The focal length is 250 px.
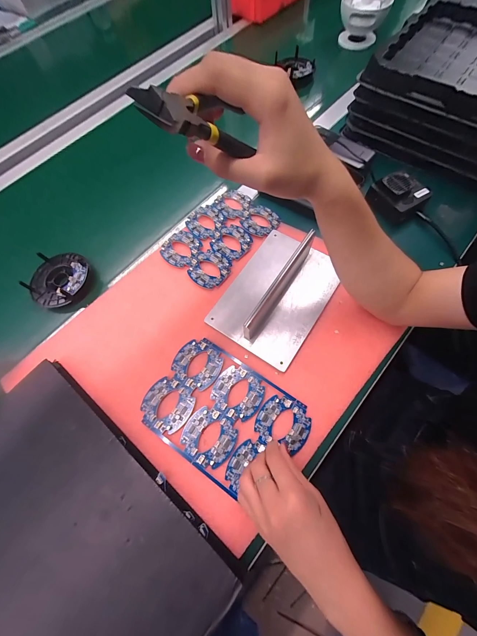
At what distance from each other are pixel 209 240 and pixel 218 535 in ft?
1.356

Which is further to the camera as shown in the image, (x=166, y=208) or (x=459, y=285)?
(x=166, y=208)

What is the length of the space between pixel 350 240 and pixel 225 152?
0.151 meters

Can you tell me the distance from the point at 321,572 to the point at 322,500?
0.175ft

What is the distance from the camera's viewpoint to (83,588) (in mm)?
275

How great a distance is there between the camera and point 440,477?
0.208 m

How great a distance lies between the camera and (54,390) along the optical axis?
1.110 feet

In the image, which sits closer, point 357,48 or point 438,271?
point 438,271

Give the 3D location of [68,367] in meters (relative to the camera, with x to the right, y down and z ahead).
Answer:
(-0.251, 0.072, 0.373)

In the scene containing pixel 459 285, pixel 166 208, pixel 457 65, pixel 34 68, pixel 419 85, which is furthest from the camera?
pixel 34 68

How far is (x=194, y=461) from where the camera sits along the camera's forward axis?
31.6 centimetres

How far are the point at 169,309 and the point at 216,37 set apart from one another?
84.8 cm

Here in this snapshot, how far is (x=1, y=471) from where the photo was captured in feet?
1.028

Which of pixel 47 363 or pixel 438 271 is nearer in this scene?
pixel 438 271

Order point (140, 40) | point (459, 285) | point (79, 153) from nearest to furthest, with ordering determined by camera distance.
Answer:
point (459, 285) → point (79, 153) → point (140, 40)

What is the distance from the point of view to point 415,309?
0.998 ft

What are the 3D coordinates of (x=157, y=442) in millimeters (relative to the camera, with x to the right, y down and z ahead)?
(-106, 161, 328)

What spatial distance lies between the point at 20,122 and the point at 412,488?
1652 mm

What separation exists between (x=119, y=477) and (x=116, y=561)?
82mm

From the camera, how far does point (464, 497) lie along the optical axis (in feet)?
0.605

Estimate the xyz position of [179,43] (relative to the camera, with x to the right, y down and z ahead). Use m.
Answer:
(-0.164, -0.763, 0.700)

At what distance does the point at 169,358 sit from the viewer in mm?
369

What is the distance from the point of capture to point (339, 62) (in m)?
0.669
